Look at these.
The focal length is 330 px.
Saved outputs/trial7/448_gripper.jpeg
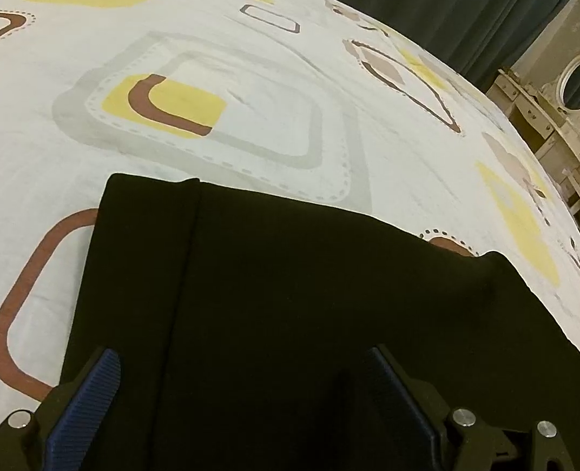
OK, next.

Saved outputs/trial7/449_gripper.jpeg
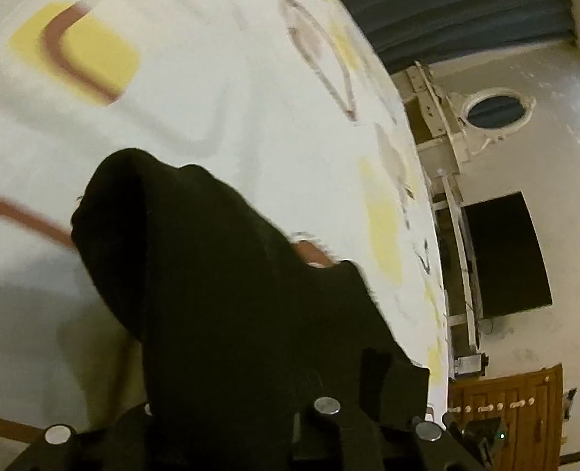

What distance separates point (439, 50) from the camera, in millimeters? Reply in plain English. Close to 2686mm.
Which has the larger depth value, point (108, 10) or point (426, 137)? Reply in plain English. Point (426, 137) is deeper.
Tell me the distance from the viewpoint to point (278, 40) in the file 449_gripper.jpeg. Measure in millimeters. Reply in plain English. It's about 418mm away.
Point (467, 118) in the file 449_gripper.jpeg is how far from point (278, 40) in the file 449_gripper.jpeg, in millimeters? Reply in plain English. I'd say 2968mm.
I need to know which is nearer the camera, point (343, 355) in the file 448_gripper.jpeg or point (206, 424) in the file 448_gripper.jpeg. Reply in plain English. Point (206, 424) in the file 448_gripper.jpeg sits closer.
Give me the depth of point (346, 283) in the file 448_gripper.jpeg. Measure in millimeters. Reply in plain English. It's roughly 151mm from the lens.
